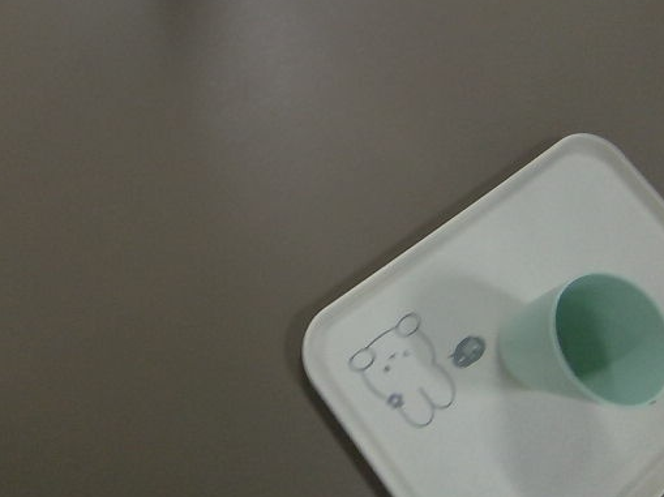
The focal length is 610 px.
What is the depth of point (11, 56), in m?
0.439
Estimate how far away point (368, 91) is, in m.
0.472
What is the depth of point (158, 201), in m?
0.419
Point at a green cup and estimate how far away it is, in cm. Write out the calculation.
Position in the image: (602, 309)
Endpoints: (576, 397), (603, 273)
Size in the image = √((603 − 576)² + (397 − 273)²) = 127 px
Real size ≈ 7.4 cm
Depth = focal length × real size / size in the image = 610 × 7.4 / 127 = 35.5 cm
